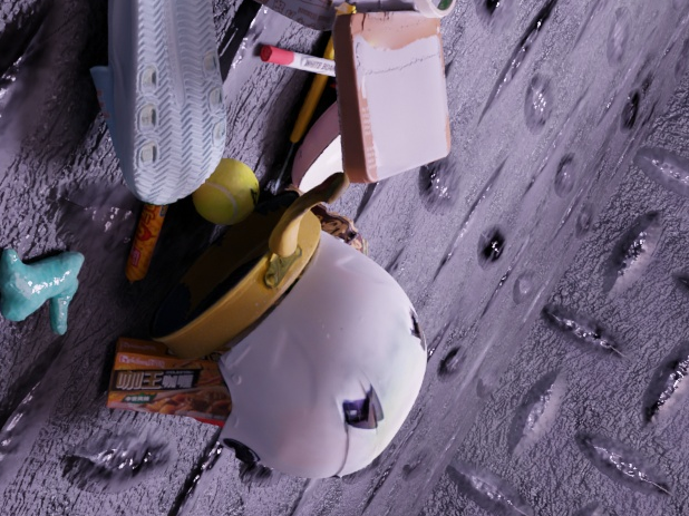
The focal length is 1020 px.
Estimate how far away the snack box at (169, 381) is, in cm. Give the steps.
Edges: (108, 378), (230, 398)
Actual size ≈ 12.6 cm
Size in the image = √((230 − 108)² + (398 − 378)²) = 124 px
Depth = focal length × actual size ÷ size in the image = 1020 × 12.6 ÷ 124 = 103.6 cm
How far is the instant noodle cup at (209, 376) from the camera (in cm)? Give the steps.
Edges: (254, 321), (222, 425)
Actual size ≈ 12.0 cm
Size in the image = √((254 − 222)² + (425 − 321)²) = 109 px
Depth = focal length × actual size ÷ size in the image = 1020 × 12.0 ÷ 109 = 112.3 cm
